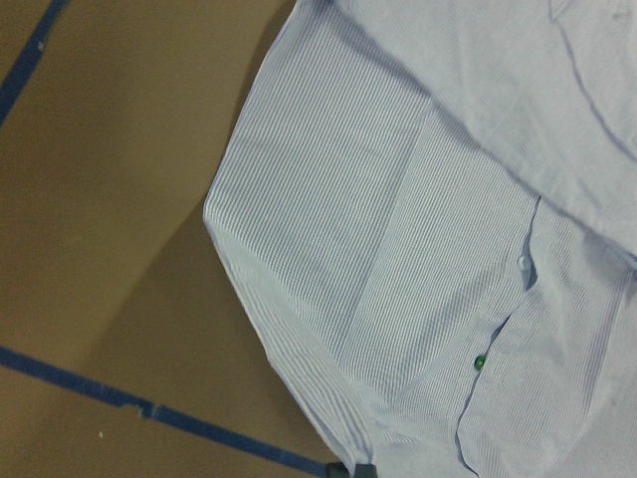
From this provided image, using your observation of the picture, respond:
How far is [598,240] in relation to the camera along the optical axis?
41.2 cm

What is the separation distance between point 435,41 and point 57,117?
0.260m

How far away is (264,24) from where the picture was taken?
0.310 meters

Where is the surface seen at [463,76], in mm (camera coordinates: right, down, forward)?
(109, -126, 351)

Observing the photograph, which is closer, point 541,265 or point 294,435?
point 294,435

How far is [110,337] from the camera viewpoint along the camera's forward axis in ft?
0.951

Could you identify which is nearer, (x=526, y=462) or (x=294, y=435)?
(x=294, y=435)

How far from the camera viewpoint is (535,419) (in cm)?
39.3

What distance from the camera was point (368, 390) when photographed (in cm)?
33.8

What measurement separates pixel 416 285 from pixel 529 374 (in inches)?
5.37

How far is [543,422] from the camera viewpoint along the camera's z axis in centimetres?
39.7

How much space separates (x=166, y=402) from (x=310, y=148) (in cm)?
19.2

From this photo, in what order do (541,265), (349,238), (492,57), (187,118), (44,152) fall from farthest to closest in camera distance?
(541,265) > (492,57) > (349,238) > (187,118) > (44,152)

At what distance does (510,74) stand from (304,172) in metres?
0.192

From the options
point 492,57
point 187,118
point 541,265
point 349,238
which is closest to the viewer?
point 187,118

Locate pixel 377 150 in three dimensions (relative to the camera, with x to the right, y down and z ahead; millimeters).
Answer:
(42, -65, 330)

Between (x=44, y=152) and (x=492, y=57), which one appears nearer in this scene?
(x=44, y=152)

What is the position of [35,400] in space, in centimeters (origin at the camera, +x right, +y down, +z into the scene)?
(-16.7, 9.4, 27.2)

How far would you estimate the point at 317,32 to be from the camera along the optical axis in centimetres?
30.9

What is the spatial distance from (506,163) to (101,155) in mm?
296

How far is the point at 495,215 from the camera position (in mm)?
370

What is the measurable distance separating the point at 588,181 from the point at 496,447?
241 mm

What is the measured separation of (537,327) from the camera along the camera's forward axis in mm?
389
